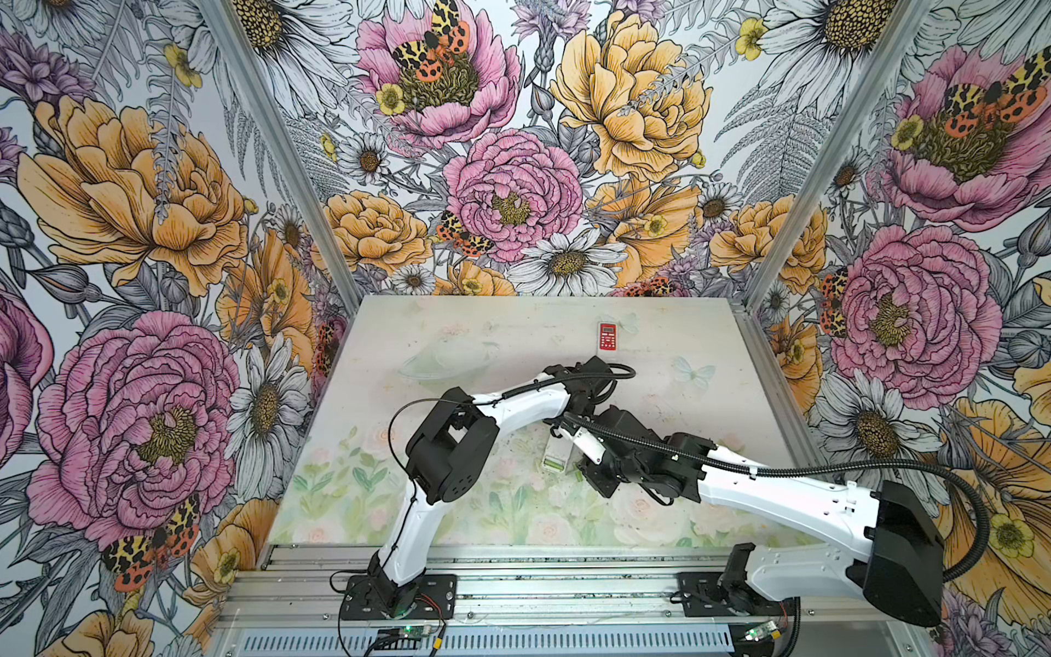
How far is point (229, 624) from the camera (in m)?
0.73
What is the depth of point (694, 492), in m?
0.55
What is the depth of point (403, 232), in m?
1.10
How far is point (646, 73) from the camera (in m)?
0.82
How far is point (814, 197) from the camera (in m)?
0.98
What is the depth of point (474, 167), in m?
0.96
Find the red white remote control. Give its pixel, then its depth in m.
(607, 330), 1.153 m
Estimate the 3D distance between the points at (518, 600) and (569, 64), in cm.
102.3
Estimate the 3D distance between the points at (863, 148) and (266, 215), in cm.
124.4
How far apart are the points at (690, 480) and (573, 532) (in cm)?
38.1
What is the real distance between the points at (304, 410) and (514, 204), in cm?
72.3
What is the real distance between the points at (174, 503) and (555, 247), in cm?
93.0
